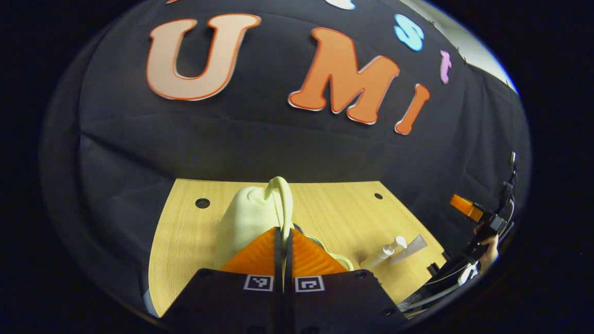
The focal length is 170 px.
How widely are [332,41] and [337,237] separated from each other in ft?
1.84

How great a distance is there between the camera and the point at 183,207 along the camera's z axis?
0.37 m

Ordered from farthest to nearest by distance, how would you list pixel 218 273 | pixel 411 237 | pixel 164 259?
1. pixel 411 237
2. pixel 164 259
3. pixel 218 273

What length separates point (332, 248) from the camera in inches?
15.02

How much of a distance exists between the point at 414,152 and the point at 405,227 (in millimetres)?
367

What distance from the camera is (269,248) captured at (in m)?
0.10

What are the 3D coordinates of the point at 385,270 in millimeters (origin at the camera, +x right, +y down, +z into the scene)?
(244, 313, 309)

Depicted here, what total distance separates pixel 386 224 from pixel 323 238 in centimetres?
25.2

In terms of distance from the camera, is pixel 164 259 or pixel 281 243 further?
pixel 164 259

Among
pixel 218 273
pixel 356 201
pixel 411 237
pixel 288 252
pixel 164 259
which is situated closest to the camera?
pixel 218 273

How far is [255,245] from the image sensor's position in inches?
4.17

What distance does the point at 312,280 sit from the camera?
2.60 inches

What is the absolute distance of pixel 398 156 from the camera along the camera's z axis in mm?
610

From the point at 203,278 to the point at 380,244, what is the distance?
1.644 ft

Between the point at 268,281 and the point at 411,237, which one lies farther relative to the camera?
the point at 411,237

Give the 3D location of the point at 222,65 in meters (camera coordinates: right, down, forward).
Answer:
(-0.148, -0.238, 0.253)

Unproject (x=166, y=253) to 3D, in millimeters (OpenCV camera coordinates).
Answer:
(-281, 224, 230)

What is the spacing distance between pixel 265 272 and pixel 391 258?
1.515 feet

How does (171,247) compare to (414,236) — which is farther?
(414,236)

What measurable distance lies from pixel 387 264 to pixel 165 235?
1.904 ft

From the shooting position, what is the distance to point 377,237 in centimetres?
42.8

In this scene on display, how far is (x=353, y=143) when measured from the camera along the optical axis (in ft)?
1.68

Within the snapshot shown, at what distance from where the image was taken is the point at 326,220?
478 mm
